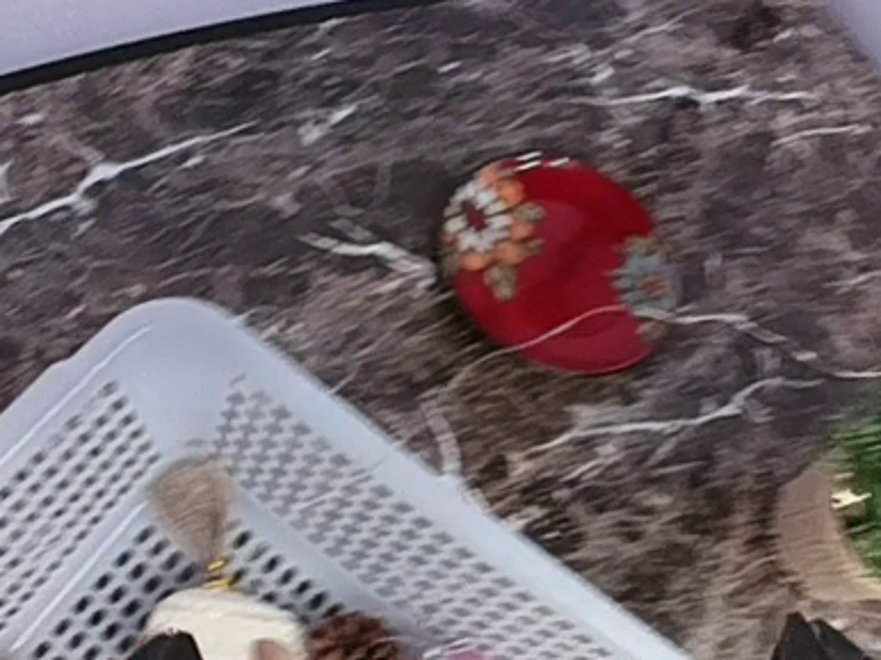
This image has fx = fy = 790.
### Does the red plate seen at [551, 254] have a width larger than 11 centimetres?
yep

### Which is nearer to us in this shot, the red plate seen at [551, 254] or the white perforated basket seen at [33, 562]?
The white perforated basket, I think.

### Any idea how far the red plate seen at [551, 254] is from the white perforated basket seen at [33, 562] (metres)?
approx 0.346 metres

